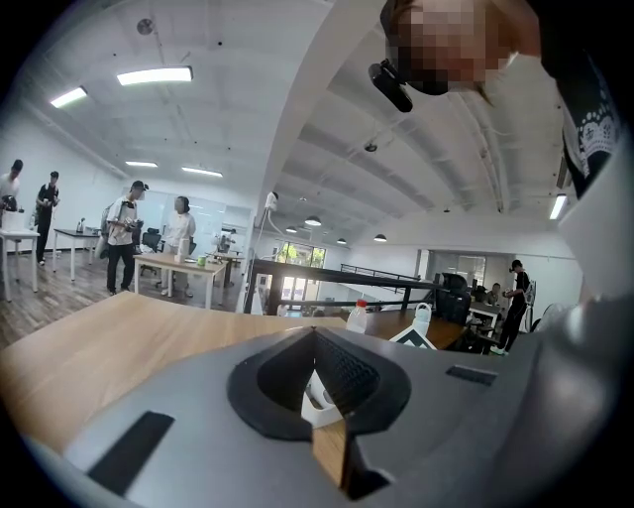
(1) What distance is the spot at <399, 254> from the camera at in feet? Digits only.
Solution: 17.7
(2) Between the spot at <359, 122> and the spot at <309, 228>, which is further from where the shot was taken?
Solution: spot at <309, 228>
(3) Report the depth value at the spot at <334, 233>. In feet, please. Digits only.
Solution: 19.4
